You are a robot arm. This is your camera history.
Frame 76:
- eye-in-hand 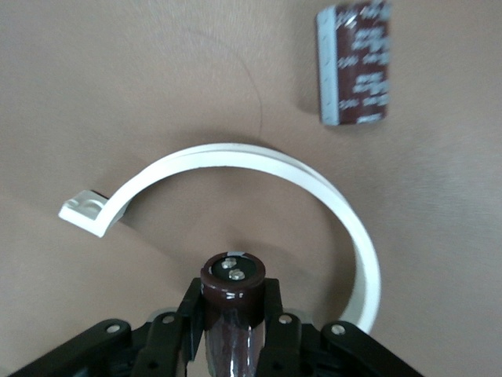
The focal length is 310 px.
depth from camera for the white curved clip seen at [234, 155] Roughly 14.3 cm.
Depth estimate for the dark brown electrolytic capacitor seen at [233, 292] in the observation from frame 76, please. It's roughly 13.1 cm from the lens.
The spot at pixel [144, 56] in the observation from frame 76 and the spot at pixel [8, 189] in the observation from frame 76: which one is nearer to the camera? Pretty sure it's the spot at pixel [144, 56] in the observation from frame 76.
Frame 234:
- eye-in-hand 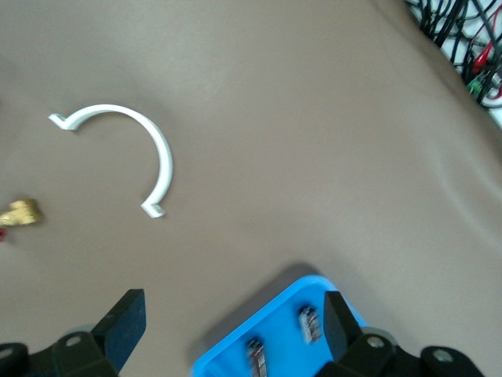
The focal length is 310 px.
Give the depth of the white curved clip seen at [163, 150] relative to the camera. Depth: 42.1 cm.
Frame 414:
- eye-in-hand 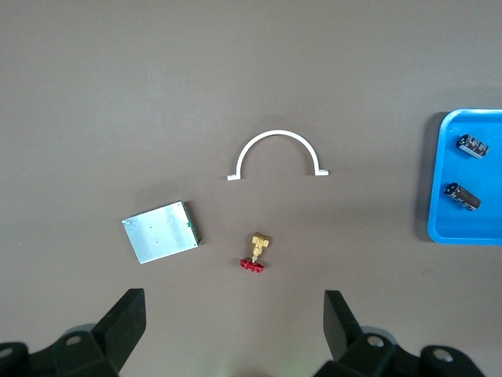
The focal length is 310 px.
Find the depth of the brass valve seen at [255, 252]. Roughly 62.6 cm.
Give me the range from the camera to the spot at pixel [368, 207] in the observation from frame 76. Close to 17.0 cm.
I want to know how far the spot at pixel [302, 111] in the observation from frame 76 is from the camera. Around 15.5 cm.
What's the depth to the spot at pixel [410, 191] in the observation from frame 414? It's 61.8 cm away.
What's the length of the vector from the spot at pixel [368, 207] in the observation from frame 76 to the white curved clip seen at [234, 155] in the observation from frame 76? Roughly 8.2 cm in a straight line.
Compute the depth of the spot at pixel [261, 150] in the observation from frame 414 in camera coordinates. 61.2 cm from the camera.
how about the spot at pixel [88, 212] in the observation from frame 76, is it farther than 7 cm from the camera Yes
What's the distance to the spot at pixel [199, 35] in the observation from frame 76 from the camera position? 14.7 cm or so.
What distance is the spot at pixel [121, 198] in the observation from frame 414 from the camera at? 64.0 cm from the camera.
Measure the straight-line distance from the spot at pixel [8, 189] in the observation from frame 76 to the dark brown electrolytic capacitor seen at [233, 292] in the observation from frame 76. 15.6 cm or so.
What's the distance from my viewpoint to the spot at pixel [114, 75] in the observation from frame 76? Roughly 15.6 cm from the viewpoint.
